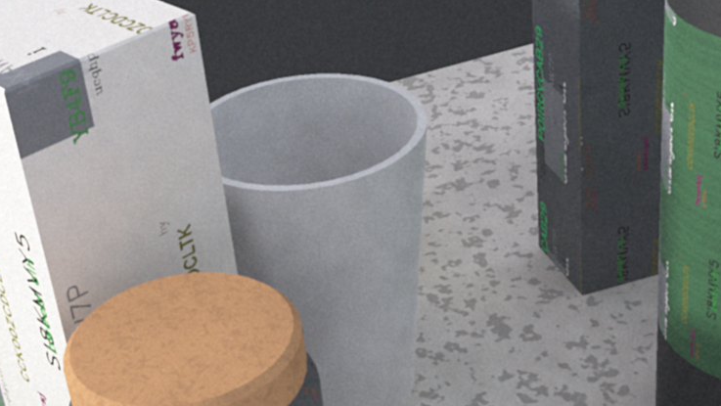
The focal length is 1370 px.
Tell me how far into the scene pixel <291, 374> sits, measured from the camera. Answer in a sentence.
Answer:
The range from the camera to pixel <291, 374> is 13.4 in.
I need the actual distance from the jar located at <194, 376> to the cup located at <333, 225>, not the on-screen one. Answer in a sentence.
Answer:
The distance separating the jar located at <194, 376> and the cup located at <333, 225> is roughly 3.6 in.
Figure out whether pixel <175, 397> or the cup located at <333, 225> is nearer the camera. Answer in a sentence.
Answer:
The cup located at <333, 225> and pixel <175, 397> differ in depth, and the closer of them is pixel <175, 397>.
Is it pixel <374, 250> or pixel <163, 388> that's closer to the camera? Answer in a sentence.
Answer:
When pixel <374, 250> and pixel <163, 388> are compared by distance to the camera, the closer is pixel <163, 388>.
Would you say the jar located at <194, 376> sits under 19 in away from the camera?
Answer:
yes
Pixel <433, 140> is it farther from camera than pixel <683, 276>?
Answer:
yes
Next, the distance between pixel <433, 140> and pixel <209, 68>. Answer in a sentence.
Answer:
distance from pixel <433, 140> to pixel <209, 68> is roughly 11.9 in
